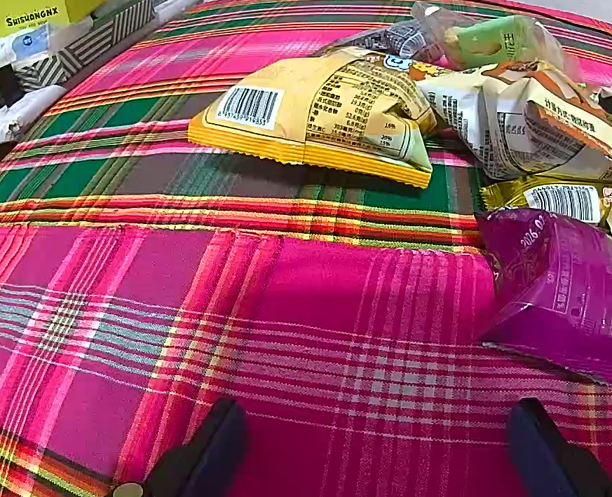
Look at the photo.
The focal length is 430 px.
how far away is the point at (216, 34) from the point at (407, 45)
A: 227 mm
B: 119 mm
A
Which one is closer to the lens, the point at (83, 71) or the point at (407, 45), in this image?
A: the point at (407, 45)
B: the point at (83, 71)
A
How long would a straight line from the point at (316, 349) to the point at (68, 486) be?
A: 149 mm
B: 227 mm
C: 97 mm
C
The point at (216, 34) is how far from the camera?
A: 273 mm
B: 186 mm
C: 400 mm
D: 127 mm
C
distance from camera to the point at (316, 349)?
A: 194 mm
B: 134 mm
C: 407 mm
D: 281 mm
B
Find the distance between the point at (68, 486) and the camera.
A: 60 mm
B: 110 mm
C: 33 mm
B
camera to the point at (122, 354) distance pls
A: 143 mm
B: 96 mm
A
How far is the point at (122, 354) from the point at (171, 439)?
A: 84 mm
B: 40 mm
B
